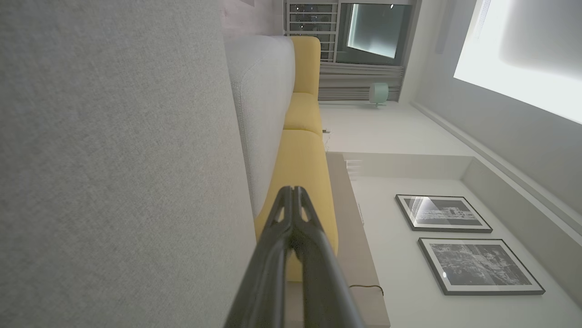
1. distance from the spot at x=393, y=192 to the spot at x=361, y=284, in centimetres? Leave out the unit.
123.6
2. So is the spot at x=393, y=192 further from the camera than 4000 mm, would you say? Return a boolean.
false
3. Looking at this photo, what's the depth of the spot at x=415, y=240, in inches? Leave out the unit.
60.7
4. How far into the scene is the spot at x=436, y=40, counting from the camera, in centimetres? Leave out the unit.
317.7
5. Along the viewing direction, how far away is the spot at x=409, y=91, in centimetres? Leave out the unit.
364.4
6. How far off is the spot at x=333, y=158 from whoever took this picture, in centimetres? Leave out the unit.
207.4
